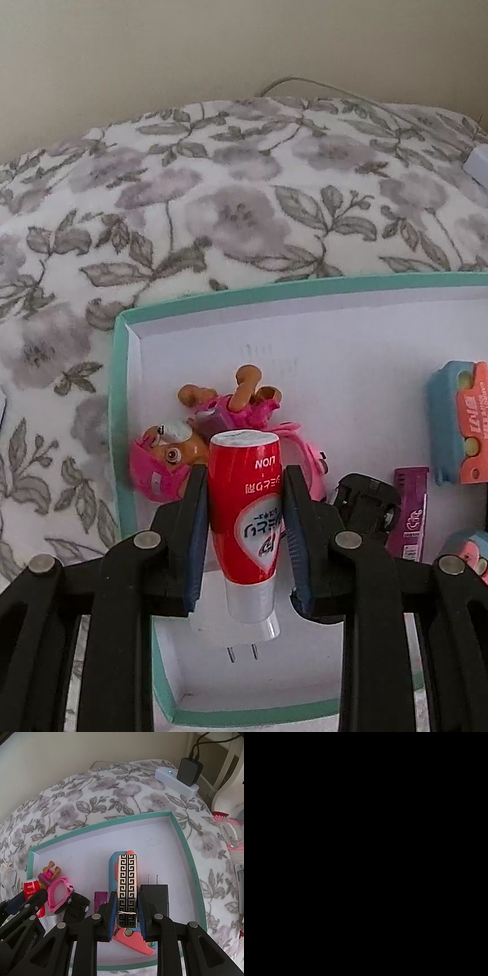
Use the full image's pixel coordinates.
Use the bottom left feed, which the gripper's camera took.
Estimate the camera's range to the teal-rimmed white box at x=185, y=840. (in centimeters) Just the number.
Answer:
15.9
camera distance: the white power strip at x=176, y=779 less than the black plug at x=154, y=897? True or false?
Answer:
False
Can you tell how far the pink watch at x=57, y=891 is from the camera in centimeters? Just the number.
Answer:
18.1
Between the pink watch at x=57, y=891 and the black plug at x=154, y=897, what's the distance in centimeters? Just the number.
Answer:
16.6
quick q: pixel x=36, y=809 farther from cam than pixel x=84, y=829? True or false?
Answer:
True
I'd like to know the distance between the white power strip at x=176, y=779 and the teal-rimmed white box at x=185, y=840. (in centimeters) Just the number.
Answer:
17.2
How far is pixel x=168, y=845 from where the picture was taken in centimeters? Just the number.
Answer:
18.8
